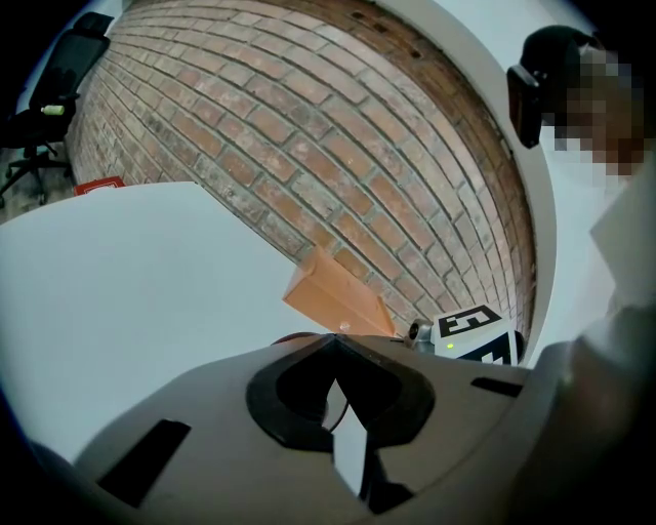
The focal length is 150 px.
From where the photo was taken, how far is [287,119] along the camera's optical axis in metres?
0.250

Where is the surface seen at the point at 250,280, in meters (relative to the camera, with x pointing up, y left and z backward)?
(-0.031, 0.131, -0.235)

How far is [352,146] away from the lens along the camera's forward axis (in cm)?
27.7

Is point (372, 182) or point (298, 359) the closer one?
point (298, 359)

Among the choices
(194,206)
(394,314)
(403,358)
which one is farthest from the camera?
(394,314)

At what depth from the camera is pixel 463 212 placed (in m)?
0.328

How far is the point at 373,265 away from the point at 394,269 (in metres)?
0.059

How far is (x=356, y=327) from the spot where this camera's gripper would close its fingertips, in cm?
19.0

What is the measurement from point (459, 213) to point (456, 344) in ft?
1.317

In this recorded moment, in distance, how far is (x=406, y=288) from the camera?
41.6cm

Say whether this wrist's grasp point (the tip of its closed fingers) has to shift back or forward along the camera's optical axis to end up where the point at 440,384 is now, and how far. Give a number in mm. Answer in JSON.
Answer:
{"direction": "back", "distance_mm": 70}

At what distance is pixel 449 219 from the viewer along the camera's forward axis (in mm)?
337

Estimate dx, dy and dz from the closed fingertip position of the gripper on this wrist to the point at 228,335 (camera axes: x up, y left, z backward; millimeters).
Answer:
(-31, 125, -37)

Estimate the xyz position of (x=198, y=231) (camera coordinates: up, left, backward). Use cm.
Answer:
(5.1, 22.3, -21.2)

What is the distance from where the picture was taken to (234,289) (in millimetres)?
198

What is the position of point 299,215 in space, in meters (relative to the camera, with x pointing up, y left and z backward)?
(0.102, 0.069, -0.335)

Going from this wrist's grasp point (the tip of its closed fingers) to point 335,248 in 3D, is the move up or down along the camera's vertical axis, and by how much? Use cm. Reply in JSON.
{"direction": "up", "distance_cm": 8.4}

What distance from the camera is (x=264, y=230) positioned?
0.346 m

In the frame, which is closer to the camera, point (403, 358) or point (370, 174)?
point (403, 358)

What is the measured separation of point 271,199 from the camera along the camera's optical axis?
318 millimetres

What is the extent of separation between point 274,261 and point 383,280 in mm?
282

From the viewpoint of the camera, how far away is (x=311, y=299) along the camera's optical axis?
10.10 inches

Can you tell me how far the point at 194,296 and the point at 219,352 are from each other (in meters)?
0.072

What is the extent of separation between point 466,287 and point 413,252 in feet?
0.910

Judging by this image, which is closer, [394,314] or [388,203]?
[388,203]

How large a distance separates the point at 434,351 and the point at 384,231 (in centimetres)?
28.6

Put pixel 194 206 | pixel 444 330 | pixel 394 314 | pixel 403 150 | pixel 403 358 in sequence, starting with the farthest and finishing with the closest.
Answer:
pixel 394 314 > pixel 403 150 > pixel 194 206 > pixel 444 330 > pixel 403 358
